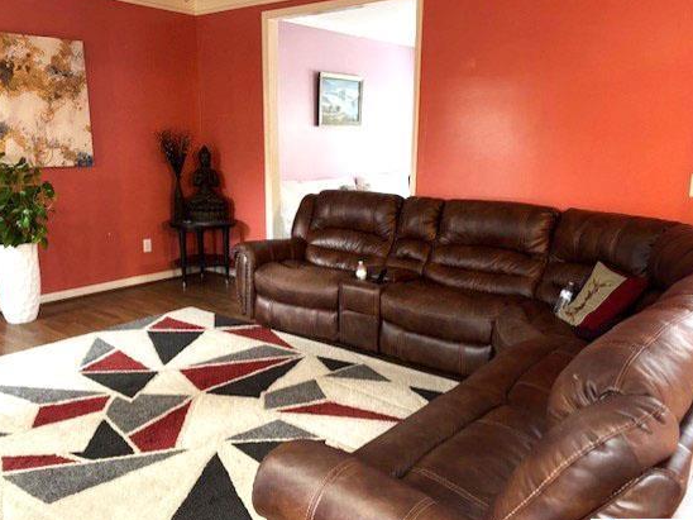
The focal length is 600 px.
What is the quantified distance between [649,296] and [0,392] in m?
3.27

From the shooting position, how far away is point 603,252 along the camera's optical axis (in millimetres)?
3281

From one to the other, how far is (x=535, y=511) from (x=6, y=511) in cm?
194

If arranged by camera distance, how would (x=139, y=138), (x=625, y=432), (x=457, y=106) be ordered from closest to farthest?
(x=625, y=432), (x=457, y=106), (x=139, y=138)

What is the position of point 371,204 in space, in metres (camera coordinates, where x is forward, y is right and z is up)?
(4.31, 0.18, 0.40)

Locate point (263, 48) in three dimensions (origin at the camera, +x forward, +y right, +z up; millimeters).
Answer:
(5157, -711, 1808)

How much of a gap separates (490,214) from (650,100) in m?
1.09

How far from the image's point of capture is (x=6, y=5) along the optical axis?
4311 mm

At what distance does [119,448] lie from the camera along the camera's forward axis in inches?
101

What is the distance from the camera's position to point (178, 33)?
550cm

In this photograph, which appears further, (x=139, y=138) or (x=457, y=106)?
(x=139, y=138)

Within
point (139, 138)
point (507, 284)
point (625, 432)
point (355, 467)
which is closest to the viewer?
point (625, 432)

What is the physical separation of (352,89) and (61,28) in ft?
10.3

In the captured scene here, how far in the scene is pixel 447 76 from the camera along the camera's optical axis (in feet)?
13.7

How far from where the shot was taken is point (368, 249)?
13.8 ft

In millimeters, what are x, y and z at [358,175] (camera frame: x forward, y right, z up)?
(7035, 140, 991)

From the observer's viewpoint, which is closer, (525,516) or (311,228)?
(525,516)

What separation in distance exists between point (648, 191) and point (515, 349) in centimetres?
163

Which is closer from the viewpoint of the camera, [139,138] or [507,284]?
[507,284]

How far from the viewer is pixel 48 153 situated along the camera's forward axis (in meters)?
4.64

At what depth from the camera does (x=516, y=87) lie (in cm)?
390

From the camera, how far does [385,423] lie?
2830 millimetres

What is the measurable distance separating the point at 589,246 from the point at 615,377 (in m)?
2.38
